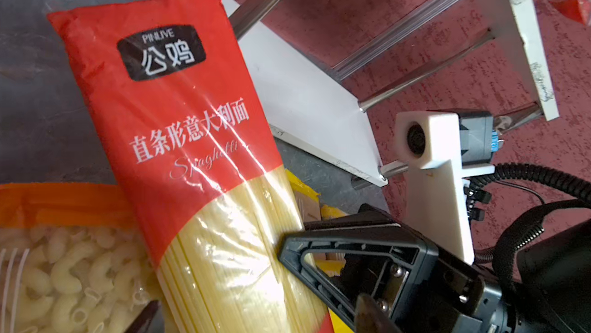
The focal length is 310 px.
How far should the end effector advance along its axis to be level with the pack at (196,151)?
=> 7.5 centimeters
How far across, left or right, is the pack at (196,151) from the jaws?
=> 3.1 centimeters left
